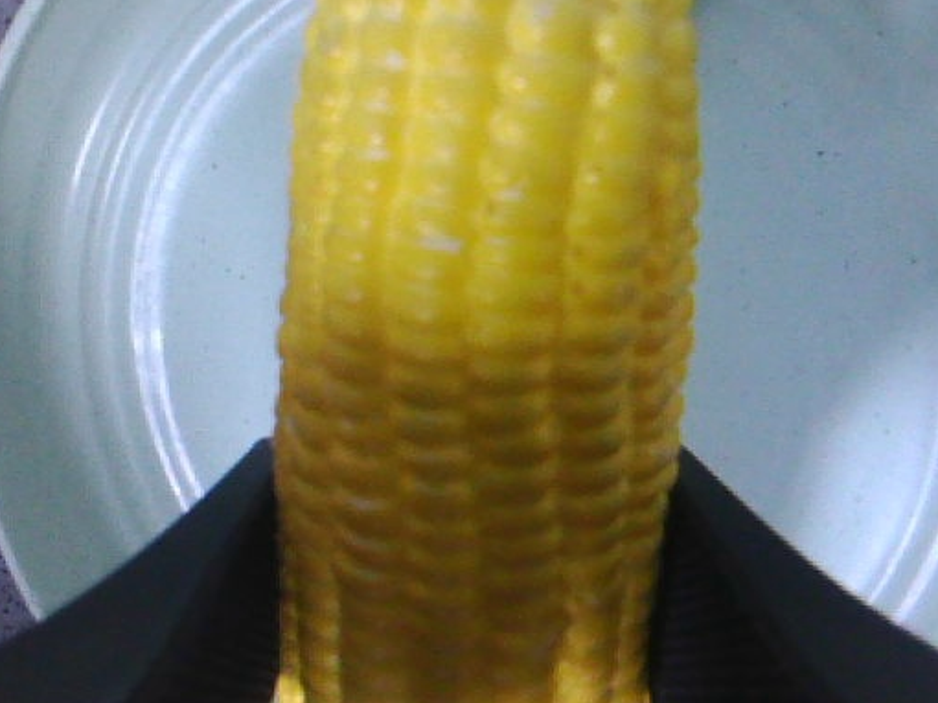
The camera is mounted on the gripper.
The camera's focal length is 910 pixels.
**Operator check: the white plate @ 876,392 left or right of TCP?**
right

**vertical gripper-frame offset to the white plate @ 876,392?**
up: 0.4 cm

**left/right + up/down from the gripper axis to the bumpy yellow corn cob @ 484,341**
right: 0.1 cm and up: 3.5 cm

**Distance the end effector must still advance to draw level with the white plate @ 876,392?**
2.3 cm

